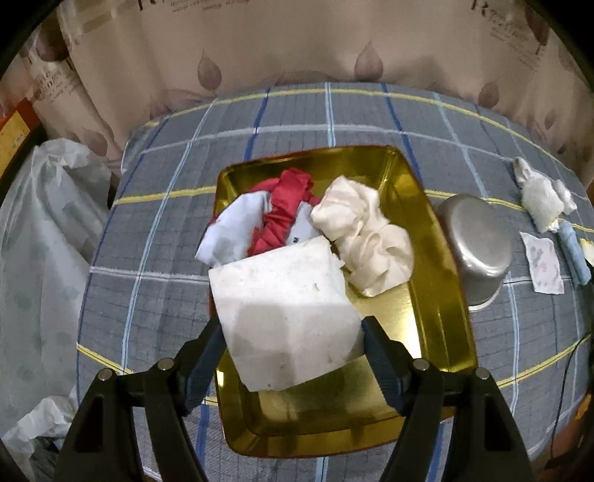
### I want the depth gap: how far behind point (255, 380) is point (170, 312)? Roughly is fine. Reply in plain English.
Roughly 92 millimeters.

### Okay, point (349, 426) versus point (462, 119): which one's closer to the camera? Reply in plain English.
That would be point (349, 426).

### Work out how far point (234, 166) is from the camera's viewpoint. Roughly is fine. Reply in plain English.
Somewhere near 196 millimeters.

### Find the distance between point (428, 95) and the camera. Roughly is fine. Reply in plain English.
Depth: 287 millimeters.

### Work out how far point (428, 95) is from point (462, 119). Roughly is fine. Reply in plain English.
The distance is about 77 millimeters.

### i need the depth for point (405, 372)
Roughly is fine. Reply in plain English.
Depth: 67 millimeters.

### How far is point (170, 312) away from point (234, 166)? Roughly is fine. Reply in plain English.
Just about 152 millimeters.

